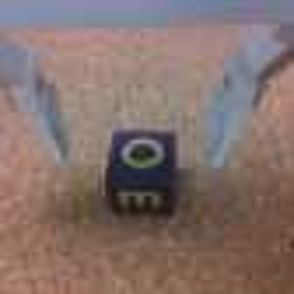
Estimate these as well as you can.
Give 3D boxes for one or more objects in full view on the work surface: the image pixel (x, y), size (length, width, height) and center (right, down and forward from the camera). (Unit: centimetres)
1. purple letter cube: [141, 166], [3.5, 3.4, 3.6], [-0.2, 1.6, 20.5] cm

